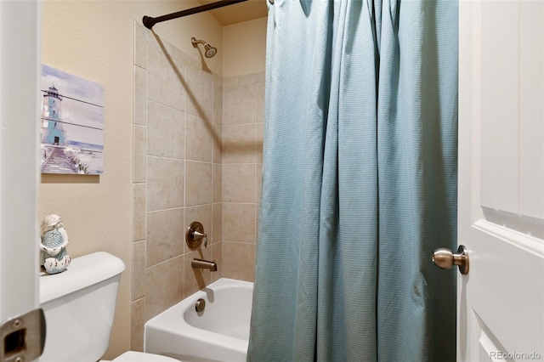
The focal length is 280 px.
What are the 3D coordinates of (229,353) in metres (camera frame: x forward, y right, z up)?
(1.17, -0.18, -0.74)

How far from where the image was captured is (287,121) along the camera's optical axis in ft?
3.59

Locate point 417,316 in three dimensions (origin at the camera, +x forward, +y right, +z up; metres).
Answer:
(0.83, 0.44, -0.41)

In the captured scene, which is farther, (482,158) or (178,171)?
(178,171)

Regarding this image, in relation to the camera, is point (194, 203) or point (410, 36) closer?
point (410, 36)

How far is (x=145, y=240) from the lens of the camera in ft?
4.37

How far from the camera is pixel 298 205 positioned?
1.08 metres

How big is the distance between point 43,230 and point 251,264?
1293 millimetres

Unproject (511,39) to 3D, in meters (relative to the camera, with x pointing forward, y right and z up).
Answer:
(0.40, 0.35, 0.21)

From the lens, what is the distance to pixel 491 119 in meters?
0.47

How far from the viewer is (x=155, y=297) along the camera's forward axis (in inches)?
55.0

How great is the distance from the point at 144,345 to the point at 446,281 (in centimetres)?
136

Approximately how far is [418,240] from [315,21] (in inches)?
35.3

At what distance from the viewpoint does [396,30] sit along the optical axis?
3.17ft

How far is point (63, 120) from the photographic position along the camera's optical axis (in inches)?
37.1

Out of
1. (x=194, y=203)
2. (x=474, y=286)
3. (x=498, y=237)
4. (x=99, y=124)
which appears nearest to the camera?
(x=498, y=237)

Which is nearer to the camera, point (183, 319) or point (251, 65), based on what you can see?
point (183, 319)

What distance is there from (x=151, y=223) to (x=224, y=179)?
0.71 m

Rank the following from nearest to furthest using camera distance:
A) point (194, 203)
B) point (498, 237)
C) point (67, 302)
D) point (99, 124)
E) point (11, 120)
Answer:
point (11, 120)
point (498, 237)
point (67, 302)
point (99, 124)
point (194, 203)

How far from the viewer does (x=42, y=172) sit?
0.90m

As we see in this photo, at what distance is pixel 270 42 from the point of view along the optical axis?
117cm

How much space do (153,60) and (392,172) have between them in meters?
1.21

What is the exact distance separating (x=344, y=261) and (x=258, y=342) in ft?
1.54
